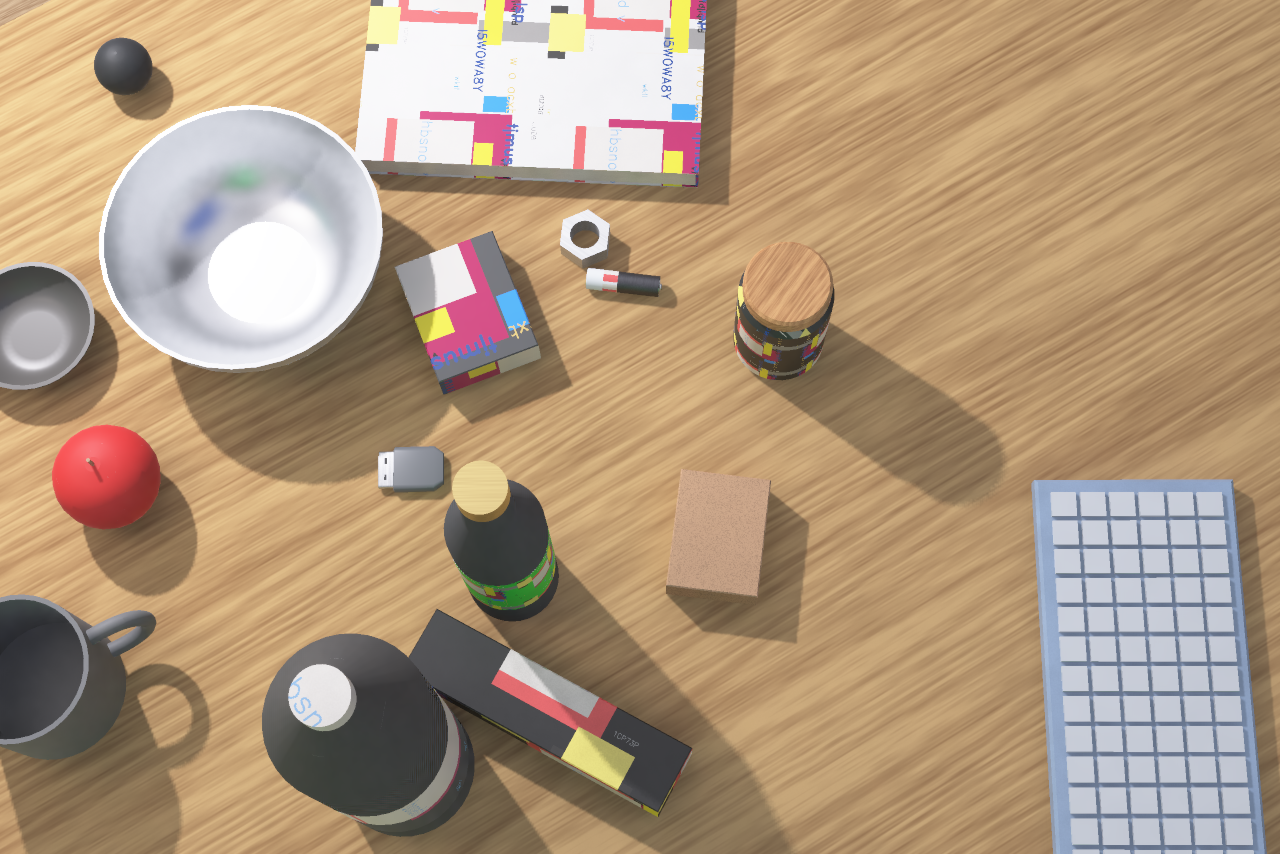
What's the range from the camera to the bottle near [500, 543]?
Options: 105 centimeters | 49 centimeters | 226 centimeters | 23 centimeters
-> 105 centimeters
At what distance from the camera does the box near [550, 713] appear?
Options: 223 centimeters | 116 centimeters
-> 116 centimeters
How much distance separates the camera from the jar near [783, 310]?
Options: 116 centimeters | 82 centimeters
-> 116 centimeters
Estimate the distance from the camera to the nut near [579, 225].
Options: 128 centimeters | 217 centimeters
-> 128 centimeters
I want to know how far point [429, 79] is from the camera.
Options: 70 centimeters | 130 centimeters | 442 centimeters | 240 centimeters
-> 130 centimeters
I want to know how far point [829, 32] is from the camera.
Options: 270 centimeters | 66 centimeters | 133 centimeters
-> 133 centimeters
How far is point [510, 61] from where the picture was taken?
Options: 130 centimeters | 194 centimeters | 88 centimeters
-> 130 centimeters
